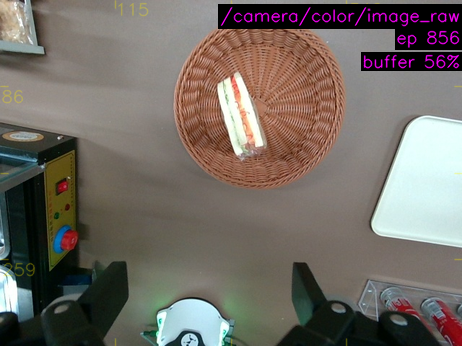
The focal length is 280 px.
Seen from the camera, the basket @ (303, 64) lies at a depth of 491 mm.
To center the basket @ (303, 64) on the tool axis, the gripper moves 138 mm to the right and 193 mm up.
